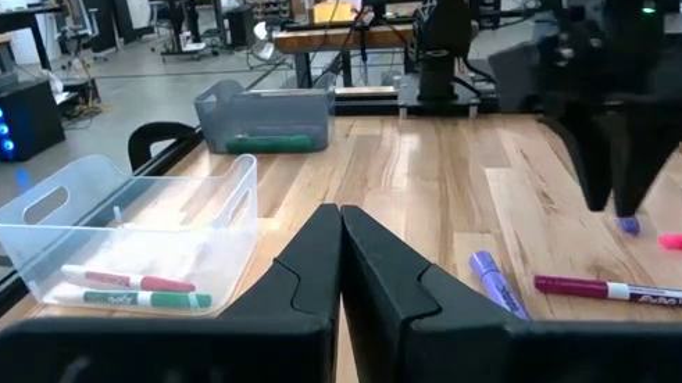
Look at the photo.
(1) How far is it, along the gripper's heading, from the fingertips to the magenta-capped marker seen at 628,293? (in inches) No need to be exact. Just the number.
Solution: 7
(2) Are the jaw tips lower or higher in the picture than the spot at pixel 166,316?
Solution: higher
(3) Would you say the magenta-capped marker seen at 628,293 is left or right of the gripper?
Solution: right
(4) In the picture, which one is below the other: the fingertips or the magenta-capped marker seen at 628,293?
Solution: the magenta-capped marker seen at 628,293
